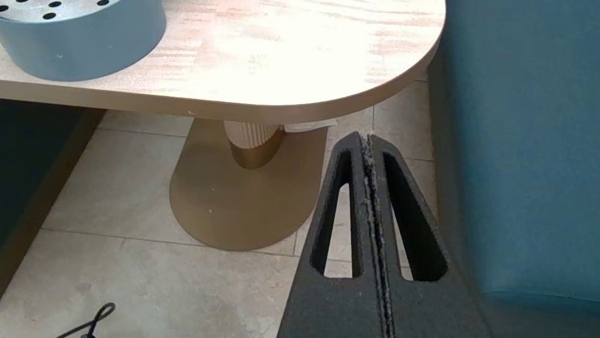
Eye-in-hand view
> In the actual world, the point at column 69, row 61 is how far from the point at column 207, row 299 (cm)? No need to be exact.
~76cm.
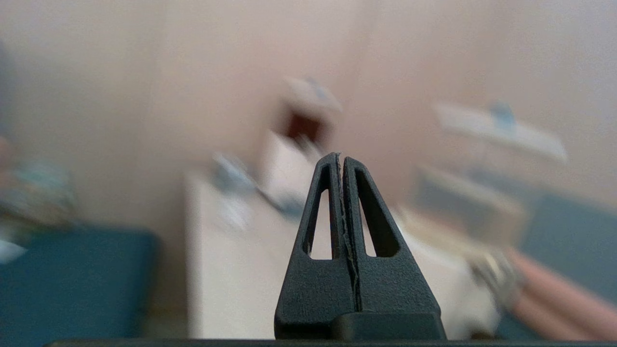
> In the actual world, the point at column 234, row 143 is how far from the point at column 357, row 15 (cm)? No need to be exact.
~77cm.
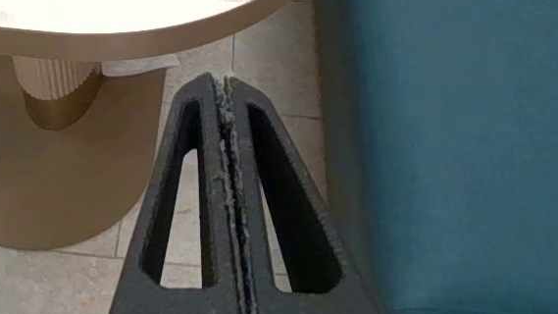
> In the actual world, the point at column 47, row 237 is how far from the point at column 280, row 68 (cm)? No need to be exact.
~60cm.
